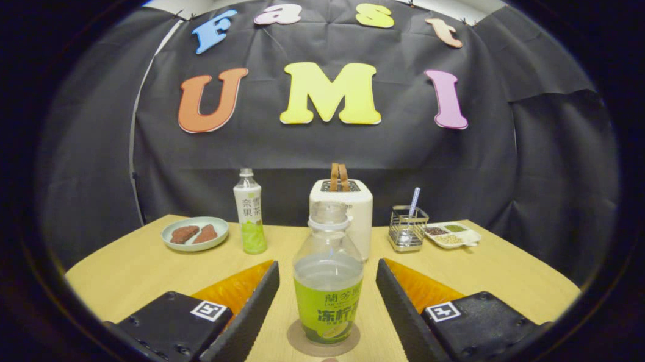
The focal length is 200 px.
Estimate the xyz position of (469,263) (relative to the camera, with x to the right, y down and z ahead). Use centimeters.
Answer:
(32.9, 21.2, 30.8)

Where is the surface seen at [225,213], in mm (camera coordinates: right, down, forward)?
(-355, 133, 647)

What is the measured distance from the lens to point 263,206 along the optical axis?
649 millimetres

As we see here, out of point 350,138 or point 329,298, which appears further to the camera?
point 350,138

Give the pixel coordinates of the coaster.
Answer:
(326, 349)

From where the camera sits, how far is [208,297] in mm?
79

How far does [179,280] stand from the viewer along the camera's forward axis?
25.8 cm

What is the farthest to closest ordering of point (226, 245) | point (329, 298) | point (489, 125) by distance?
point (489, 125) > point (226, 245) > point (329, 298)

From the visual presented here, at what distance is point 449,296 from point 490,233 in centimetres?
58.6

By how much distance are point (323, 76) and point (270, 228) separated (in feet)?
2.06

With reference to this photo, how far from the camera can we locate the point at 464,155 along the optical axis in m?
0.61

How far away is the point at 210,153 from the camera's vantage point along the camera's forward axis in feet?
2.05

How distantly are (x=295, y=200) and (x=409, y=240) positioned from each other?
38.6cm

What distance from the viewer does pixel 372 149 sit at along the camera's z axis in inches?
24.84

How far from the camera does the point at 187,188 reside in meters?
0.63

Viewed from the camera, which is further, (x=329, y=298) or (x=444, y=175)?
(x=444, y=175)

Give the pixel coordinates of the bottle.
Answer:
[327, 279]

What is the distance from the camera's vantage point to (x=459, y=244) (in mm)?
384

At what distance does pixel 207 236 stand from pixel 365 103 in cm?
69.2
